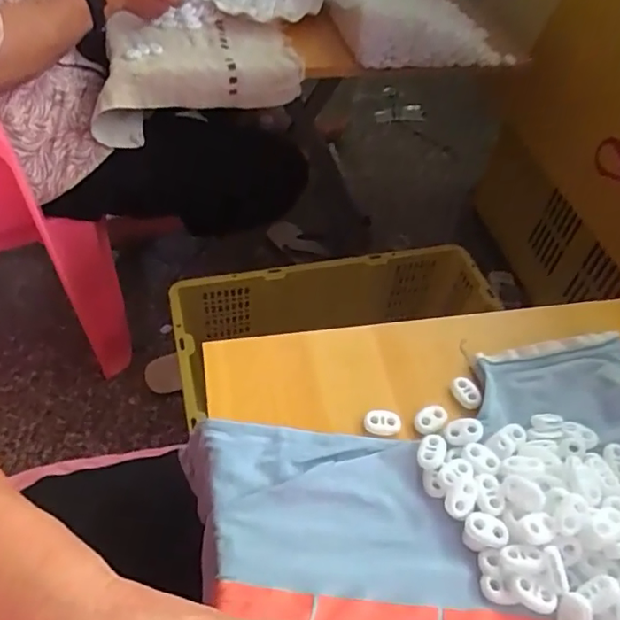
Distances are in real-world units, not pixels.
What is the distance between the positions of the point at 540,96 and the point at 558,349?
0.948 meters

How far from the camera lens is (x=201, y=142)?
777 millimetres

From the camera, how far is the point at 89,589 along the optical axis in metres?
0.189

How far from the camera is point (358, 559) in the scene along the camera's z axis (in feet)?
0.931

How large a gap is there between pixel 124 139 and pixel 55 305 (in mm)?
561

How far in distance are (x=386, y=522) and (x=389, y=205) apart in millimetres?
1325

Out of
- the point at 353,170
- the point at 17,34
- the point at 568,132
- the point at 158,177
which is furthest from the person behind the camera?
the point at 353,170

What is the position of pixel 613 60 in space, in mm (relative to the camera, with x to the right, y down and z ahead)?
(566, -465, 1010)

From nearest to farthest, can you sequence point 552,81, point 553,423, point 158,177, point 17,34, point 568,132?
point 553,423 < point 17,34 < point 158,177 < point 552,81 < point 568,132

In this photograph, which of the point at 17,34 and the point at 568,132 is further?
the point at 568,132

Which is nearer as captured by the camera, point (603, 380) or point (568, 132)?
point (603, 380)

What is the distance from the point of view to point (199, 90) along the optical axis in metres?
0.705

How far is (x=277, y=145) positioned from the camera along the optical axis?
2.669 ft

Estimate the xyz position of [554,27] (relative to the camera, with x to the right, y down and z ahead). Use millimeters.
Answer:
(421, -487, 935)

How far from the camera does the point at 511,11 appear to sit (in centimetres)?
103.3

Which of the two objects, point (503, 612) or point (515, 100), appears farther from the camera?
point (515, 100)

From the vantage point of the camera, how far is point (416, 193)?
4.938 ft

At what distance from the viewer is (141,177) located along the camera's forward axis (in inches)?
32.16

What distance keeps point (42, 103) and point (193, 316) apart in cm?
34.6

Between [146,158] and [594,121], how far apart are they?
93.1 centimetres

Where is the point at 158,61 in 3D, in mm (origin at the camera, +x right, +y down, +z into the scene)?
(-192, -314, 683)

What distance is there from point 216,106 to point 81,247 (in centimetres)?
27.4

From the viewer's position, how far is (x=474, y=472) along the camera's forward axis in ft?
1.009
